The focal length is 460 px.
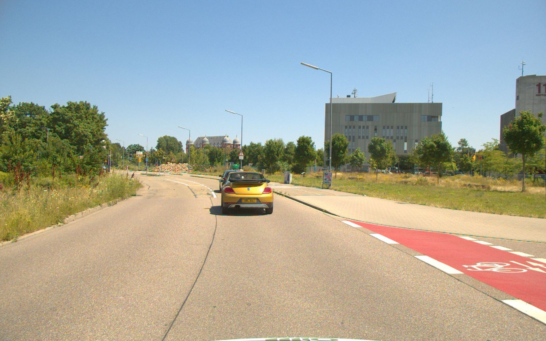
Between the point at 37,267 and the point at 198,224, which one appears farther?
the point at 198,224

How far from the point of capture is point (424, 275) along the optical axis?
6.88m

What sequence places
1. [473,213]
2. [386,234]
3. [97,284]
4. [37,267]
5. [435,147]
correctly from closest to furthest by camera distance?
[97,284] → [37,267] → [386,234] → [473,213] → [435,147]

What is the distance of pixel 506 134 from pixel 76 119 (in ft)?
178

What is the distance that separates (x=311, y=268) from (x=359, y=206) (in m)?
11.3

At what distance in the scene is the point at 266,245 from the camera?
9549mm

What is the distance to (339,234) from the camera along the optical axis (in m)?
11.2

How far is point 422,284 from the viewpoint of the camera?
631 cm

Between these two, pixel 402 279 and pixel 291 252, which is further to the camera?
pixel 291 252

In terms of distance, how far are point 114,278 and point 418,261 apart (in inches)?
198

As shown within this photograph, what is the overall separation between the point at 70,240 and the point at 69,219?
382cm

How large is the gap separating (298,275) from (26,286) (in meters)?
3.74

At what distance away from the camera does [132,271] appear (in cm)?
707

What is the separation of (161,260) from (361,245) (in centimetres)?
413

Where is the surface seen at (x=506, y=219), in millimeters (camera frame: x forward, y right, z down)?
(14116, 7032, 1527)

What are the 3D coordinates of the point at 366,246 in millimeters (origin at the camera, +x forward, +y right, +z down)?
(9626, 1868, 1569)

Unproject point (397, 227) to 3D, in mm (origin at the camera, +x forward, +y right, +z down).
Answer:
(12695, 3319, 1584)

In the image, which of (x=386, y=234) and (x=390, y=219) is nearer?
(x=386, y=234)

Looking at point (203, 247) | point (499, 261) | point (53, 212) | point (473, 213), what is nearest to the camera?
point (499, 261)

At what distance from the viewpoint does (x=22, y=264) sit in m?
7.54

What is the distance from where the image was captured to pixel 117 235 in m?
10.9

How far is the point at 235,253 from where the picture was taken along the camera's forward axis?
28.6 feet

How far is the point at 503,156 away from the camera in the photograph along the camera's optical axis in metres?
75.8
